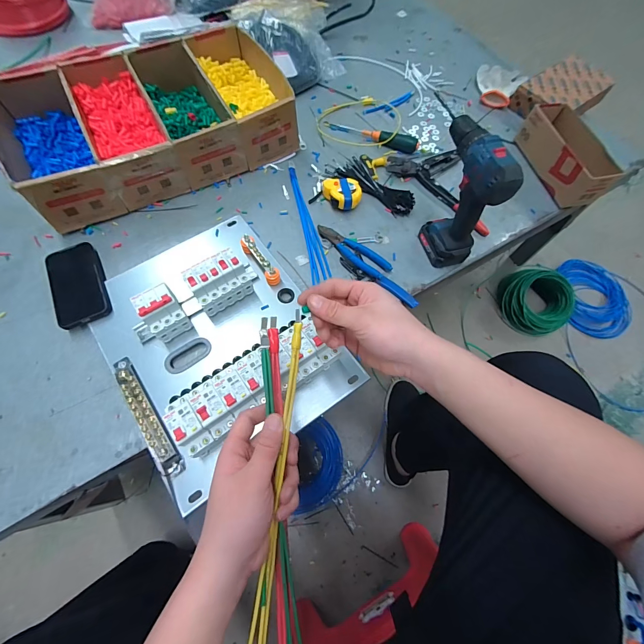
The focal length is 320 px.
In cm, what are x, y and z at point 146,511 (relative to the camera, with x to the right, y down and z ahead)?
(-44.2, 47.9, 81.1)

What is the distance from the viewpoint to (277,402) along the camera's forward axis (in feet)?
1.127

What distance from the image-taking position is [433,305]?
3.681 ft

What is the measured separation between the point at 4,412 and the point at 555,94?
52.34 inches

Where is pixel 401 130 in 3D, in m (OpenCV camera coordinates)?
(0.203, -0.487, 0.821)

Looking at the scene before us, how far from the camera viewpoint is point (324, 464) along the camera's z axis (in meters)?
0.878

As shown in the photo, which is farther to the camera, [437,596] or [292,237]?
[292,237]

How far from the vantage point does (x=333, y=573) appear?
78.8cm

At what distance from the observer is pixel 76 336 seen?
54.1cm

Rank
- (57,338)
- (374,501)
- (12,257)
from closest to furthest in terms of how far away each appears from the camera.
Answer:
(57,338) < (12,257) < (374,501)

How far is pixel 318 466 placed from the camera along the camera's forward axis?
0.875m

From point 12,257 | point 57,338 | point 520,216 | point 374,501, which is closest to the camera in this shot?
point 57,338

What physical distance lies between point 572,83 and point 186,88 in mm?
991

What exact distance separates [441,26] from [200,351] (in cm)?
126.1

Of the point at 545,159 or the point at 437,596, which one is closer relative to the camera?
the point at 437,596

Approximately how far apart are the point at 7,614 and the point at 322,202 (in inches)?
44.40

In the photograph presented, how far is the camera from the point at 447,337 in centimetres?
109.3

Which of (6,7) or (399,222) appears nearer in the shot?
(399,222)

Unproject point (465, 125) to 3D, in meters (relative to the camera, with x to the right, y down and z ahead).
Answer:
(0.222, -0.304, 0.498)

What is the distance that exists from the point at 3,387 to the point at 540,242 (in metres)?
1.474

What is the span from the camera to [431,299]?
3.702 ft

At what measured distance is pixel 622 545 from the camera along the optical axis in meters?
0.300

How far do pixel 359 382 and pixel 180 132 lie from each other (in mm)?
660
